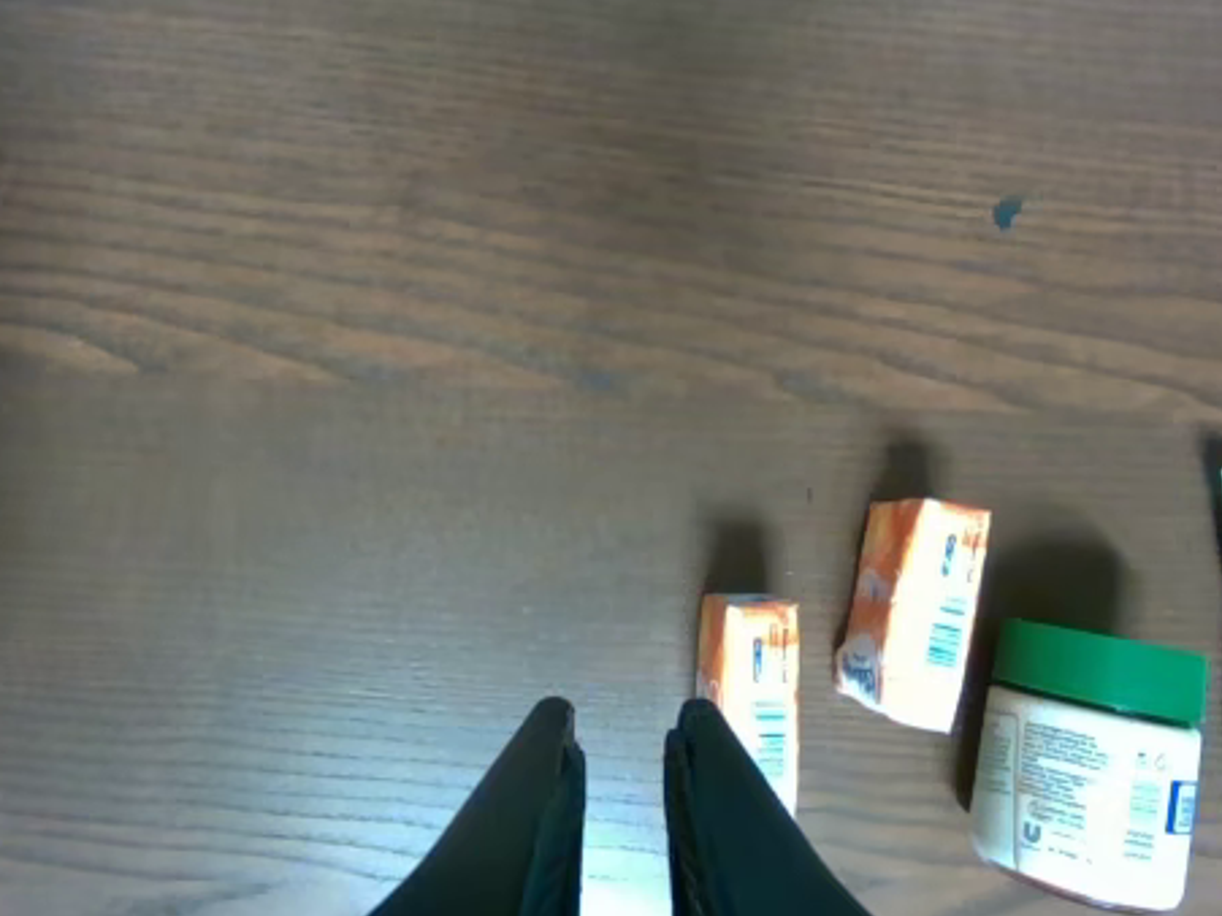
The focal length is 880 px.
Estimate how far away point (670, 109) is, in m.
0.36
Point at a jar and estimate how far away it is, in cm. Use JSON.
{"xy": [1087, 757], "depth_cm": 27.9}
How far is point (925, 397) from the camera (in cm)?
35.2
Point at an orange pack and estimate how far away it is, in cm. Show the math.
Location: (925, 537)
Edge pixels: (889, 715), (936, 503)
Span in the image = sqrt((936 - 889)**2 + (715 - 503)**2) = 217 px
Actual span ~ 7.1 cm
Distance = focal length * actual span / span in the image = 880 * 7.1 / 217 = 28.8 cm
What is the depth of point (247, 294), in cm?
33.3
